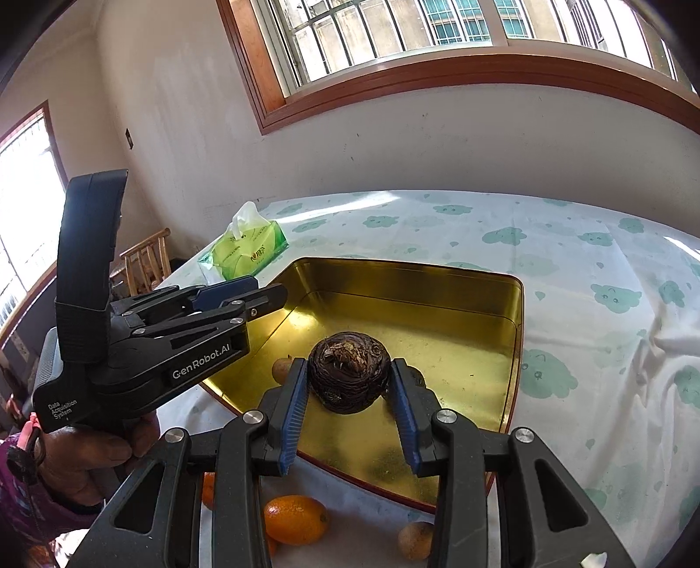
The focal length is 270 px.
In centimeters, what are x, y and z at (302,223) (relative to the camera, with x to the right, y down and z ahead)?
(-9.5, -15.4, 53.6)

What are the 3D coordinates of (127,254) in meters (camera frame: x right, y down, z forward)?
(-1.147, -0.221, 1.036)

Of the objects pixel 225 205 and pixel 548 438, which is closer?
pixel 548 438

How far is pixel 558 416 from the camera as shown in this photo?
134mm

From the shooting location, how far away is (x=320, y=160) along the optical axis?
737mm

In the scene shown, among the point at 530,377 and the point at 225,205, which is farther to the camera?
the point at 225,205

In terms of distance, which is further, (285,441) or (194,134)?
(194,134)

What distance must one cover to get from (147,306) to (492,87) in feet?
2.106

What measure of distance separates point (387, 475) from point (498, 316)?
0.161 m

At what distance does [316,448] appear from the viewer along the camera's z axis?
0.176 m

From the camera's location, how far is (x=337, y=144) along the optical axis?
668mm

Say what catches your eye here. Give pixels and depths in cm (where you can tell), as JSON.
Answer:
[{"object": "orange fruit", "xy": [296, 518], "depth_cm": 11.2}, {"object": "tray", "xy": [519, 332]}, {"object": "wooden chair", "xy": [146, 262], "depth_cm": 108.3}]

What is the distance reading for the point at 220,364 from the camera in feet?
0.379

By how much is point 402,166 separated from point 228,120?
2.416 feet

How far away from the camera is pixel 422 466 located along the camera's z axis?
64 millimetres

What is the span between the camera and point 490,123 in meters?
0.419

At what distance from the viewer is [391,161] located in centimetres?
61.8

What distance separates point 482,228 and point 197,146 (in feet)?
4.324
